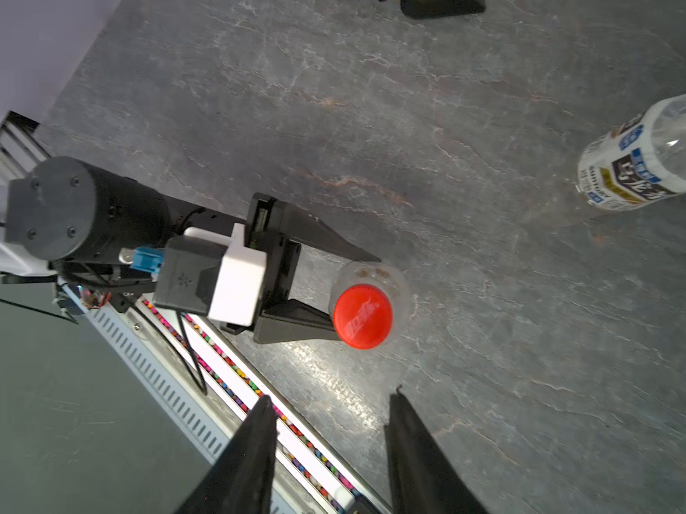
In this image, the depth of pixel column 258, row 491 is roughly 8.2 cm.
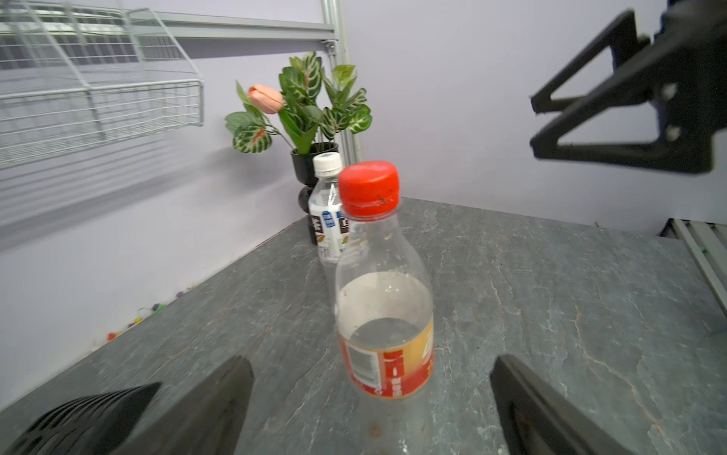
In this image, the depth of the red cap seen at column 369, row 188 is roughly 11.4 cm.
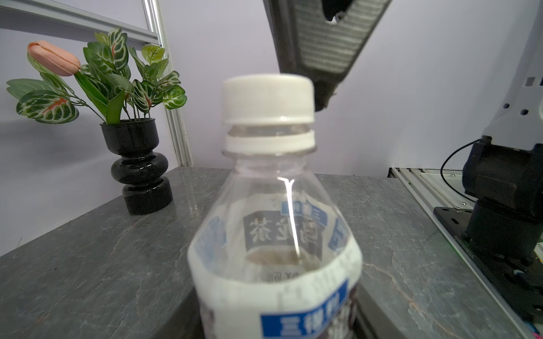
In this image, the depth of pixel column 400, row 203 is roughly 39.3 cm.
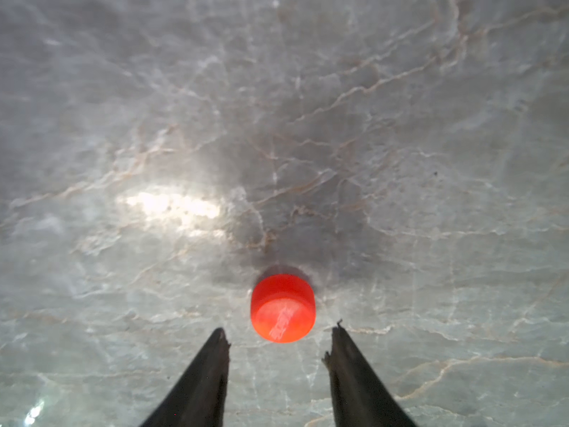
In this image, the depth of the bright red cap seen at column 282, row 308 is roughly 10.1 cm.
